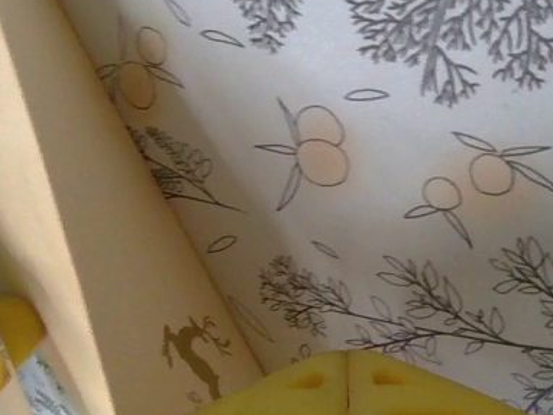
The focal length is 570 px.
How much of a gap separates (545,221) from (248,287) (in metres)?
0.068

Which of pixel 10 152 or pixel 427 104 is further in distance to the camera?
pixel 10 152

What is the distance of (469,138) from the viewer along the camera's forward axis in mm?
80

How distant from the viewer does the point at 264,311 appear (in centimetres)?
12.7

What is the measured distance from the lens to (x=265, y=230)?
0.379 ft

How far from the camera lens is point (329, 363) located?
0.086 meters

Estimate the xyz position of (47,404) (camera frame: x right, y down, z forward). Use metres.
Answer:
(-0.088, 0.076, 0.235)

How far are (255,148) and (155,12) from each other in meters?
0.033

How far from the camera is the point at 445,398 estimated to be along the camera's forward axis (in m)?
0.073

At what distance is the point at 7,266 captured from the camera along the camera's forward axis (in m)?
0.202

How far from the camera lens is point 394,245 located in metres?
0.097

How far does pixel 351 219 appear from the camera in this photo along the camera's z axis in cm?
10.1

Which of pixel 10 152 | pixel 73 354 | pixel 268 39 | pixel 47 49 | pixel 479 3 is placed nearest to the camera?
pixel 479 3

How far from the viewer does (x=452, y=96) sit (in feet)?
0.259

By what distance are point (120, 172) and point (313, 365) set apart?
0.219 feet

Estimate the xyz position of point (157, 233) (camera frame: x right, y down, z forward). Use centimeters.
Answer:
(-2.6, 0.6, 13.1)

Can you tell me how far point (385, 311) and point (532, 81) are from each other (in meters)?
0.051

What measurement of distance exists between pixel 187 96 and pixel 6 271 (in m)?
0.125

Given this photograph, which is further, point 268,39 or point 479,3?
point 268,39

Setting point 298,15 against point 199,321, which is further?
point 199,321

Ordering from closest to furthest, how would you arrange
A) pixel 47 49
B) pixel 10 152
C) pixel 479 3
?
pixel 479 3
pixel 47 49
pixel 10 152

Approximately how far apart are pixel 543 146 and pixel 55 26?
105 mm

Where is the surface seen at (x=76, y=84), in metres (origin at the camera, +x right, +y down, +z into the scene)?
(-0.044, -0.027, 0.127)
